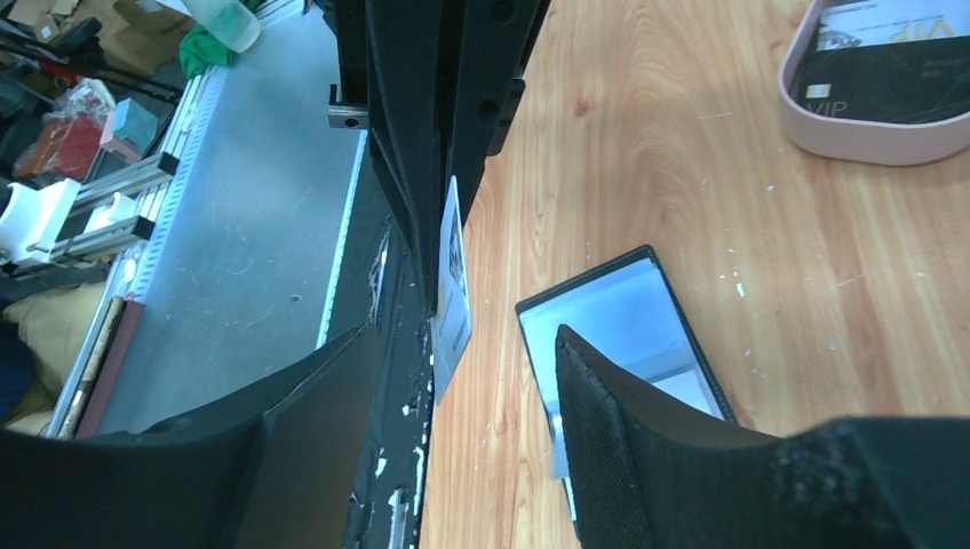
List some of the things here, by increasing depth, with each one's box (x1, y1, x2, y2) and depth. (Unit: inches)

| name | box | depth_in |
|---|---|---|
| pink tray | [778, 0, 970, 166] | 10.3 |
| black VIP card | [790, 37, 970, 125] | 10.6 |
| green cloth | [178, 0, 262, 79] | 32.6 |
| pink tray | [100, 111, 142, 165] | 113.7 |
| light blue box | [112, 98, 159, 153] | 115.5 |
| red box | [15, 116, 102, 182] | 115.9 |
| cardboard box | [21, 71, 62, 98] | 150.3 |

